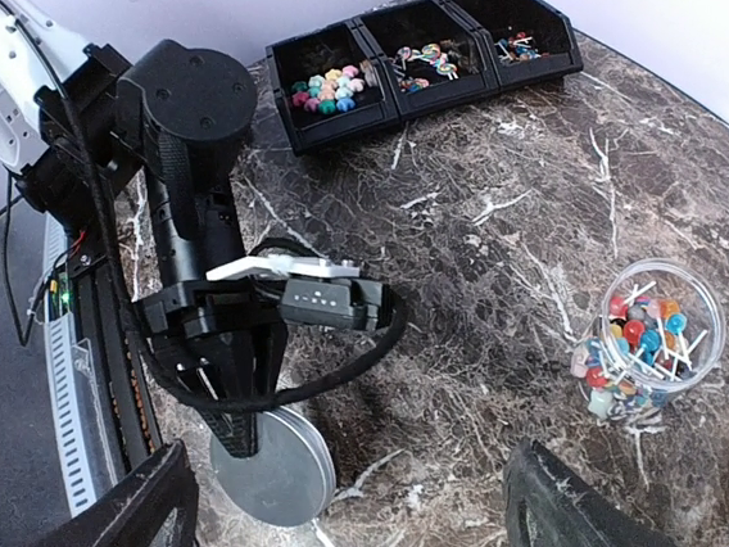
Give me the fingertip distance to the round metal lid.

171 mm.

